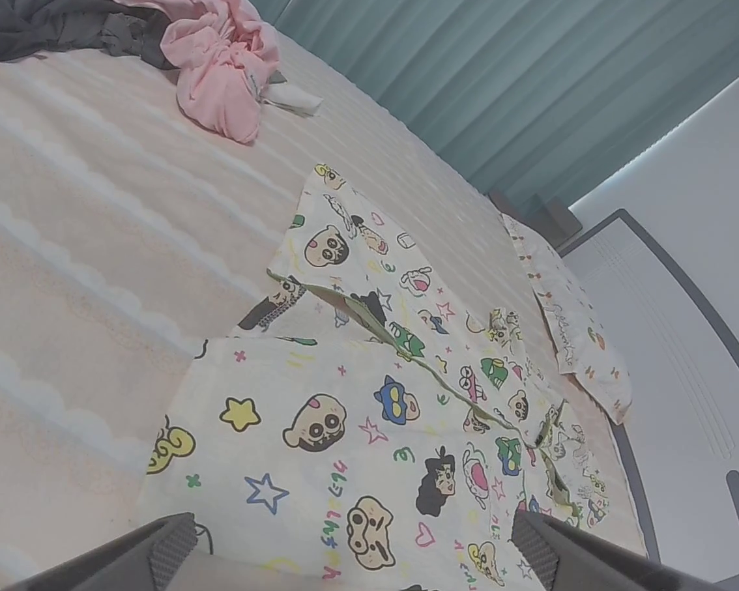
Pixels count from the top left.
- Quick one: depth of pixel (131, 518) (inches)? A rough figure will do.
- 4 in.
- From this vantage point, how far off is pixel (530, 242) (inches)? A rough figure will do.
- 43 in.
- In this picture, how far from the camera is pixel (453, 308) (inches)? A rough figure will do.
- 18 in.
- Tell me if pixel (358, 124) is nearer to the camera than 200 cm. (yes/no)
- Yes.
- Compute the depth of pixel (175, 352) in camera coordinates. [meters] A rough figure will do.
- 0.18 m.
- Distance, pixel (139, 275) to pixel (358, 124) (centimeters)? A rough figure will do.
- 73 cm.
